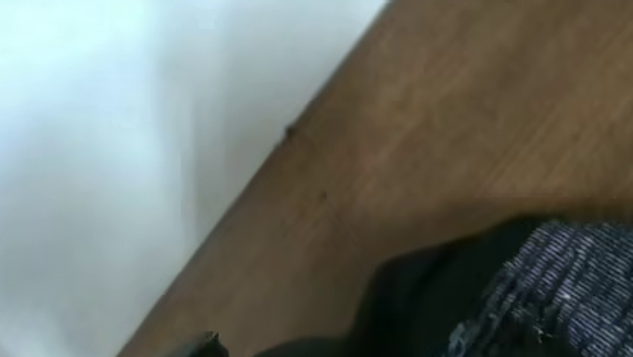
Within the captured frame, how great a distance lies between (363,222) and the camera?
168 millimetres

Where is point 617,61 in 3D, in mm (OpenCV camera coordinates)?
(83, -32, 127)

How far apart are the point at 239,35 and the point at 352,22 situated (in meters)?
0.05

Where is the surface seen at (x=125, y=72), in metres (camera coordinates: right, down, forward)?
(-0.079, -0.045, 0.216)

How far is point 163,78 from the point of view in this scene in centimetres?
21.4

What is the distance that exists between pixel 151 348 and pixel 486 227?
160 mm

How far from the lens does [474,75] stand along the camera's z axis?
152 mm

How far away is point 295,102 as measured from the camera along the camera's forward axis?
196 millimetres

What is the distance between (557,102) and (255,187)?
118 millimetres

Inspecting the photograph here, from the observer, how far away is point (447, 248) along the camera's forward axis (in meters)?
0.14

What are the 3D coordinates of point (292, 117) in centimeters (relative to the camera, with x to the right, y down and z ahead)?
(-0.9, -2.4, 19.7)

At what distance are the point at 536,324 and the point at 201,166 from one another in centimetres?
14.8

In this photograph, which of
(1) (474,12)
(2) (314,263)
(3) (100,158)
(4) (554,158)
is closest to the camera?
(4) (554,158)

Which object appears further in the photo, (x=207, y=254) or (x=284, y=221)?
(x=207, y=254)

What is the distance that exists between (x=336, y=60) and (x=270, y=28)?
0.03m

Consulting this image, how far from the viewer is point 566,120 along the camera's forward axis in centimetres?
13.2

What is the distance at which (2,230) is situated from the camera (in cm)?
23.6

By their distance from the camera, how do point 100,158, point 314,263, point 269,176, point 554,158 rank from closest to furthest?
point 554,158 < point 314,263 < point 269,176 < point 100,158

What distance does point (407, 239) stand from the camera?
157 millimetres

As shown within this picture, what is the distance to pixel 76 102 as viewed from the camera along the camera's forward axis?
0.726 ft

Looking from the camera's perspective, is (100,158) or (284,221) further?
(100,158)

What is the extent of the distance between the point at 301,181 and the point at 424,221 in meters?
0.05

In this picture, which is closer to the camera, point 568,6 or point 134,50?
point 568,6
